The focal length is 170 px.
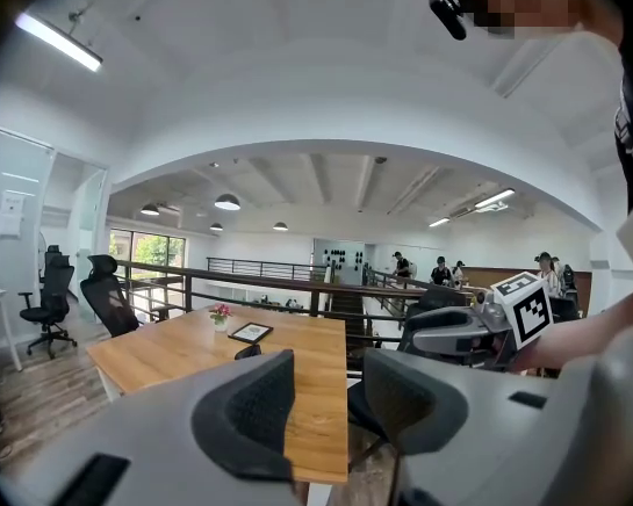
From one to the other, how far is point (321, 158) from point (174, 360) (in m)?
4.416

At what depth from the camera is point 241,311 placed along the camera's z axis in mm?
1136

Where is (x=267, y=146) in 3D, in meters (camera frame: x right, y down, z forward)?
(-0.445, -0.966, 1.445)

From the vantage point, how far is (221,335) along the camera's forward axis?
2.464ft

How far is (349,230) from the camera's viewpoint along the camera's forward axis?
5.866 meters

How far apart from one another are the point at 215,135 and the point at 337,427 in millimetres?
2293

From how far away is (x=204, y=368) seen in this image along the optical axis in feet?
1.592

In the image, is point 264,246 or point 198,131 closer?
point 198,131

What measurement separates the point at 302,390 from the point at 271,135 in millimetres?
1775

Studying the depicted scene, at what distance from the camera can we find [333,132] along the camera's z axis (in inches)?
51.09

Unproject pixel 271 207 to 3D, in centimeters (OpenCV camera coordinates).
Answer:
(-168.7, -171.9, 637.0)

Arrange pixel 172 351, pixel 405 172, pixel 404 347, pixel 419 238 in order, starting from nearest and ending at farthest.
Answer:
pixel 172 351 → pixel 404 347 → pixel 405 172 → pixel 419 238

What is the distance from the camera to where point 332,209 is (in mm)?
6006

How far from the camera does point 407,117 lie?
1.225 m

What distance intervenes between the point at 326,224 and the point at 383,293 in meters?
4.942

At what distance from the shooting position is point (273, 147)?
1468mm

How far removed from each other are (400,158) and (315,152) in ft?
2.533

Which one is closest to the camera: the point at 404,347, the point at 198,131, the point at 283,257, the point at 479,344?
the point at 479,344

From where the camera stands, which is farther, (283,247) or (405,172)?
(283,247)

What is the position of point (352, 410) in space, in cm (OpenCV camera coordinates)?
(18.0, 81.9, 69.5)

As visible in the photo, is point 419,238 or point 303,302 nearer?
point 419,238

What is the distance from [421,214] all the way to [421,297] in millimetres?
5491

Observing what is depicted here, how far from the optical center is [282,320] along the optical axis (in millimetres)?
1074
